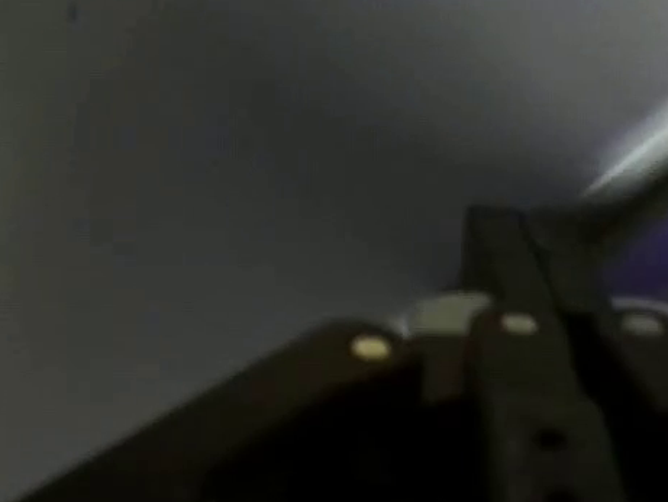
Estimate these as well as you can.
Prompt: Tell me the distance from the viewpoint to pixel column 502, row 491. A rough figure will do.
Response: I'd say 0.09 m.

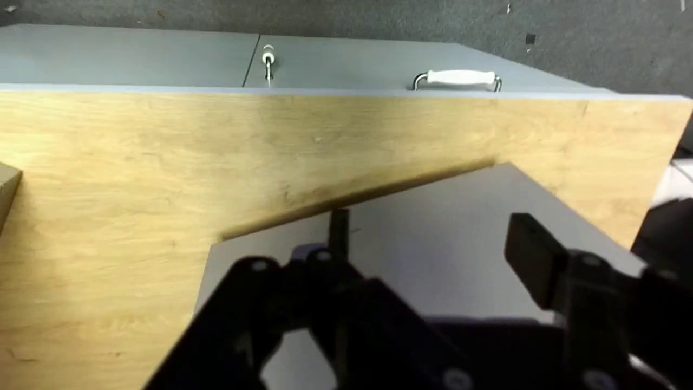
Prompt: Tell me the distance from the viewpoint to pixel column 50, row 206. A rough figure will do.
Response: I'd say 0.46 m.

